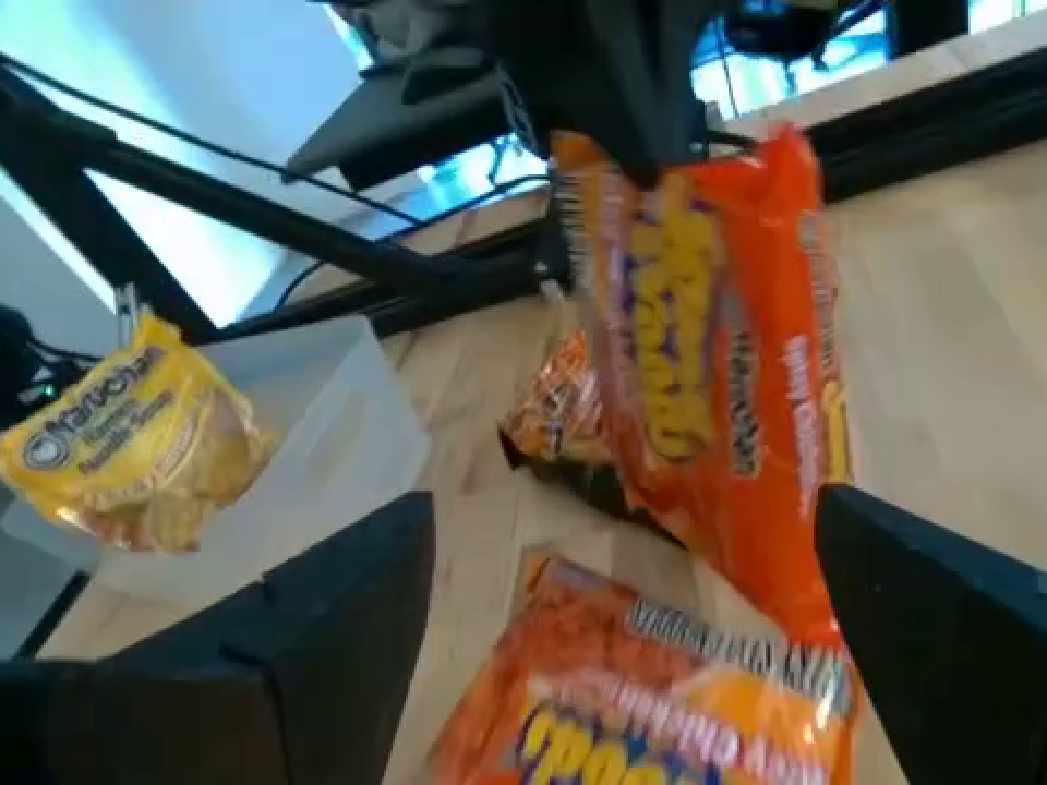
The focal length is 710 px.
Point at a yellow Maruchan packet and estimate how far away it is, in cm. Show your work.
Position in the image: (145, 450)
Edges: (55, 521), (208, 363)
Apparent span = sqrt((208 - 55)^2 + (521 - 363)^2) = 220 px
True span ≈ 12.0 cm
Distance from the camera = focal length * true span / apparent span = 710 * 12.0 / 220 = 38.7 cm
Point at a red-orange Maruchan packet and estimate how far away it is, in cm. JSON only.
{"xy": [620, 696], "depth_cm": 20.9}
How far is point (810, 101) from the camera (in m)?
0.525
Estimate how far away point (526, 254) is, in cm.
49.2
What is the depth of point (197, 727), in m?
0.049
